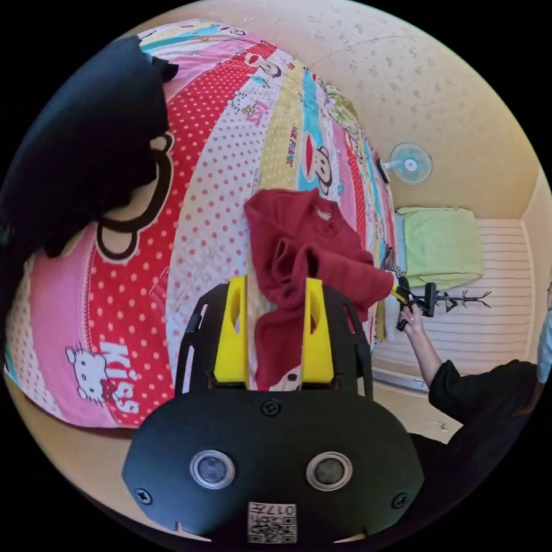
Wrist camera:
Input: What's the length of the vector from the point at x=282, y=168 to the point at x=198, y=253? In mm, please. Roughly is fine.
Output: 303 mm
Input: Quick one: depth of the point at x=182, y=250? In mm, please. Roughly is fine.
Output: 216 mm
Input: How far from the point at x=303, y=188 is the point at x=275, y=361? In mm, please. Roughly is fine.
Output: 448 mm
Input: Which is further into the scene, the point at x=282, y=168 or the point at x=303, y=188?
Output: the point at x=303, y=188
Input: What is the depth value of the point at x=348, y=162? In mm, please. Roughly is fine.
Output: 649 mm
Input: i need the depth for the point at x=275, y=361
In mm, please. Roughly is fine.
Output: 312 mm
